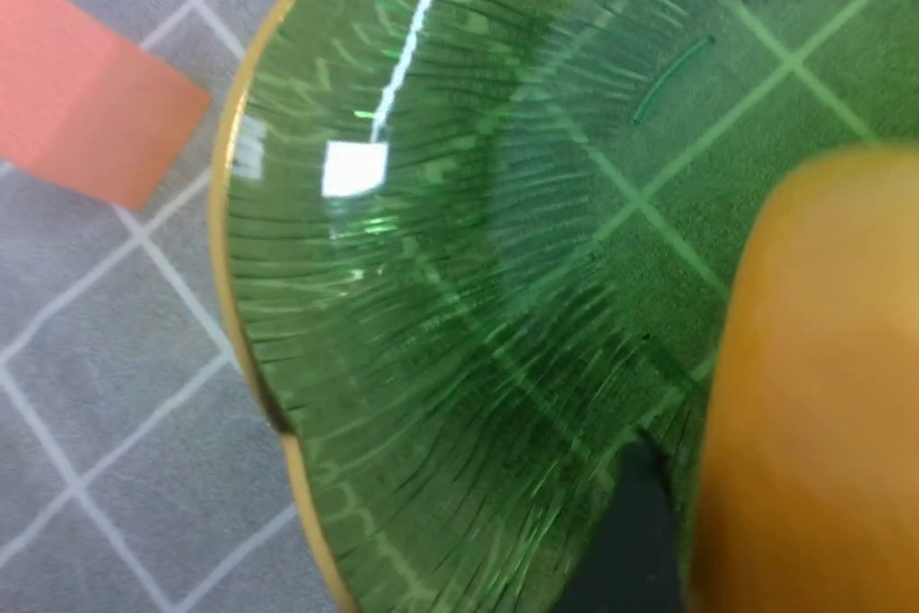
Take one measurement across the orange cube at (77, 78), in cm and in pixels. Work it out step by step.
Real size ≈ 3.7 cm
Edges: (20, 168), (109, 29)
Size in pixels = sqrt((109 - 20)^2 + (168 - 29)^2) = 165 px
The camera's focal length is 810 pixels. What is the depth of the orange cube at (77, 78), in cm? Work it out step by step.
Depth = focal length * real size / size in pixels = 810 * 3.7 / 165 = 18.2 cm
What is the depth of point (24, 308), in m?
0.215
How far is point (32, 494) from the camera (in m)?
0.205
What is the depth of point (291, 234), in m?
0.165
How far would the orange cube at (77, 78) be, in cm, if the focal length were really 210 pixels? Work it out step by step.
Depth = focal length * real size / size in pixels = 210 * 3.7 / 165 = 4.7 cm
